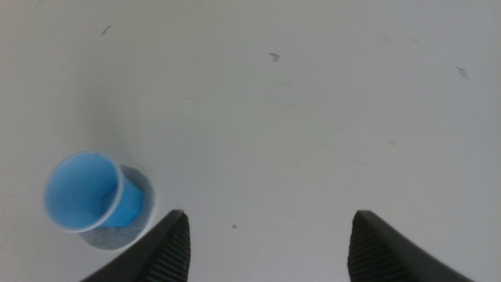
Q: is the cup at pixel x=84, y=193 on the gripper's right side
(1) No (2) Yes
A: 1
Q: depth of the cup at pixel x=84, y=193
(1) 8.1 inches (2) 13.9 inches
A: 2
